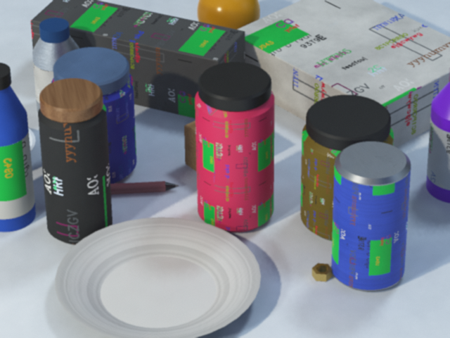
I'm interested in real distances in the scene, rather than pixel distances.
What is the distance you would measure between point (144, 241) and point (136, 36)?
0.905ft

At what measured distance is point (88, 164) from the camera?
1545 millimetres

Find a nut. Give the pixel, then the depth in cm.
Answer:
(321, 272), 155.8 cm

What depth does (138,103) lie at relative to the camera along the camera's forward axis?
1.798m

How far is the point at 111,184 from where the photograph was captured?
1.661 metres

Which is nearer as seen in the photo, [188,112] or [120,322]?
[120,322]

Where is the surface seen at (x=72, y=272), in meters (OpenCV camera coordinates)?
(-0.136, 0.092, 1.538)

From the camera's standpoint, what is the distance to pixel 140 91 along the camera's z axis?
178.8 centimetres

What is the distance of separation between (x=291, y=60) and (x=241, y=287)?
1.070 feet

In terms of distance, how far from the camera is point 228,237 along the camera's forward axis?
1.573 meters

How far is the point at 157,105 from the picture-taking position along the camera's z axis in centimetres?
178.9

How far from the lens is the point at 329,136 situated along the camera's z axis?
153.5 cm

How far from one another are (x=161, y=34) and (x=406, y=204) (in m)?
0.391

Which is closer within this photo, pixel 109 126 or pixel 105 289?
pixel 105 289

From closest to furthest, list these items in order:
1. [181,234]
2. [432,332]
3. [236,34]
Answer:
[432,332] → [181,234] → [236,34]

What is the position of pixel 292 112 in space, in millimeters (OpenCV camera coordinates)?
(69, -59, 1782)

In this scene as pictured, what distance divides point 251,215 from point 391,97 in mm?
206

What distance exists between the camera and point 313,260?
1.575 m
